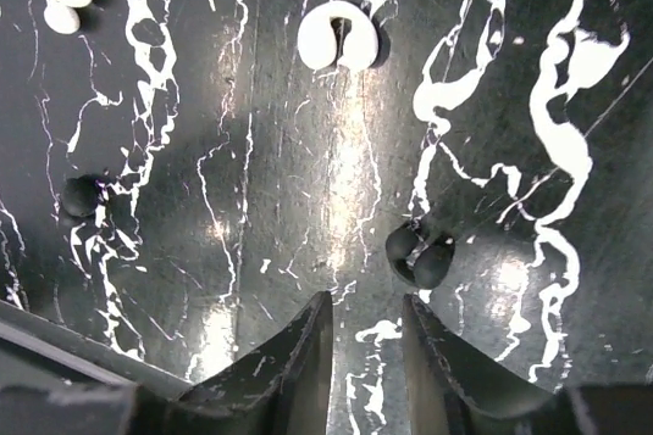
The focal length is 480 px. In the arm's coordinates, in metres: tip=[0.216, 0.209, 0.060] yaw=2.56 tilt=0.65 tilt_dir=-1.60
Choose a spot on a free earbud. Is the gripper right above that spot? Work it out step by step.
Free earbud: pixel (317, 43)
Going straight down, the gripper lands at: (404, 258)
Gap right in the image ≈ -0.030 m
Gap up in the image ≈ 0.078 m
Image right, in the arm's axes = (cos(yaw), sin(yaw)) = (cos(2.56), sin(2.56)) = (-0.836, 0.549)
Image up, in the arm's axes = (-sin(yaw), cos(yaw)) = (-0.549, -0.836)
Move = gap right × image right + gap up × image up = -0.030 × (-0.836, 0.549) + 0.078 × (-0.549, -0.836) = (-0.018, -0.082) m
Goal = tip + move = (0.216, 0.209) + (-0.018, -0.082) = (0.198, 0.127) m
Distance to move = √((-0.018)² + (-0.082)²) = 0.084 m
Lined up (within 0.02 m)? 0.084 ≥ 0.02, so no
